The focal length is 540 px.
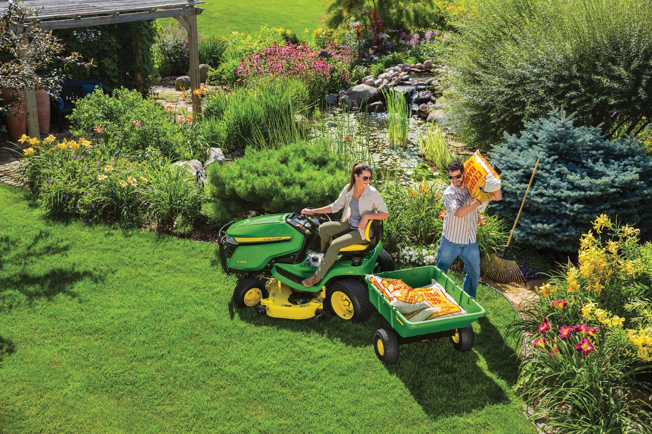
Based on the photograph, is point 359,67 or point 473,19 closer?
point 473,19

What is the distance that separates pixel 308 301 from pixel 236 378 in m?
1.08

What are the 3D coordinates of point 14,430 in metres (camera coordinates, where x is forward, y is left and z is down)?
(3.91, 2.24, 1.54)

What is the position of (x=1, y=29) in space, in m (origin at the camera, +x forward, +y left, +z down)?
(6.27, 3.74, -2.16)

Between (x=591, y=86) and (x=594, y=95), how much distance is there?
0.17m

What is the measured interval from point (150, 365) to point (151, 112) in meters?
5.23

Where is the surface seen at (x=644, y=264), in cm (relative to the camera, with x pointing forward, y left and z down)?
(457, -268, 40)

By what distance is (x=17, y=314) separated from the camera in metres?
5.20

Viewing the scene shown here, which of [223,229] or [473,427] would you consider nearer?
[473,427]

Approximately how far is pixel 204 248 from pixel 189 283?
0.80 m

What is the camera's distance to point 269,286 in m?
5.46

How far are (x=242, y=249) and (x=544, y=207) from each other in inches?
131

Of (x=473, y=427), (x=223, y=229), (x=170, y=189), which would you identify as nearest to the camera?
(x=473, y=427)

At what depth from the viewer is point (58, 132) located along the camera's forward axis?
35.6 feet

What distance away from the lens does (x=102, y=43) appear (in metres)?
12.2

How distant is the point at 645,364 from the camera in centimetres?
421

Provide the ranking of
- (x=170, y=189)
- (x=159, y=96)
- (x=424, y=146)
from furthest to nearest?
1. (x=159, y=96)
2. (x=424, y=146)
3. (x=170, y=189)

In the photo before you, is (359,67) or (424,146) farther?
(359,67)

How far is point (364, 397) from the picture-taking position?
14.0ft

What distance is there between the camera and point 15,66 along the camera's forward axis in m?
6.28

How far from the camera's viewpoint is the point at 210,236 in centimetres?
683

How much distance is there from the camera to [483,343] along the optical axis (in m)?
4.94

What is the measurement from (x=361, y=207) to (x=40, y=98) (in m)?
8.09
